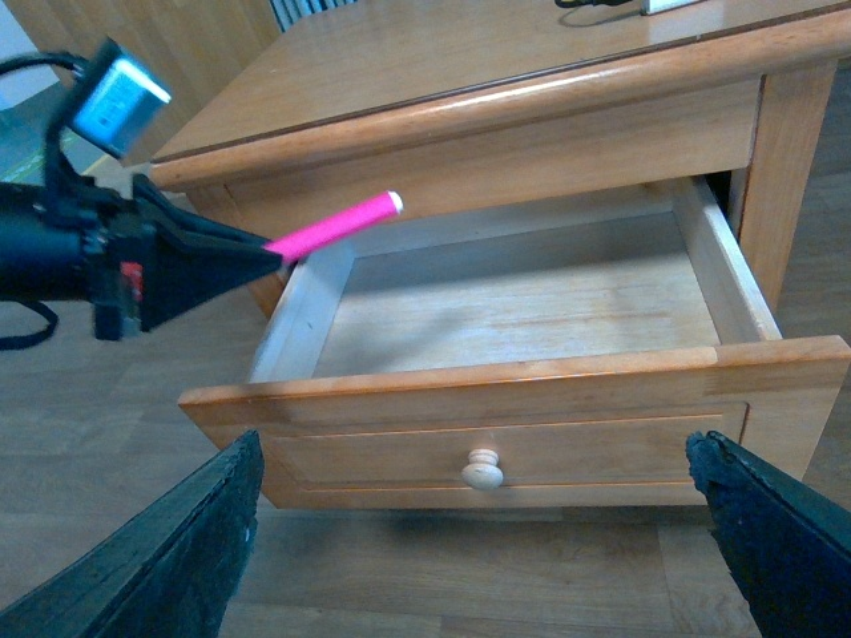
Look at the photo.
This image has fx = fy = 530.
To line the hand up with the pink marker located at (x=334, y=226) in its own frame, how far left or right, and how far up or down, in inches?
left by 2.5 inches, then down by 1.4 inches
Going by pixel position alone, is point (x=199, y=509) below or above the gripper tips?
below
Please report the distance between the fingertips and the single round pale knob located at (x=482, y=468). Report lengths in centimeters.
23.3 centimeters
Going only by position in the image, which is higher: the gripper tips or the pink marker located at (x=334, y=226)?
the pink marker located at (x=334, y=226)
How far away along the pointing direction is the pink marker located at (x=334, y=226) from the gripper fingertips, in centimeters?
22.4 centimeters
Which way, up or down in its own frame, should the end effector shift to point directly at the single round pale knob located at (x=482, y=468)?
down
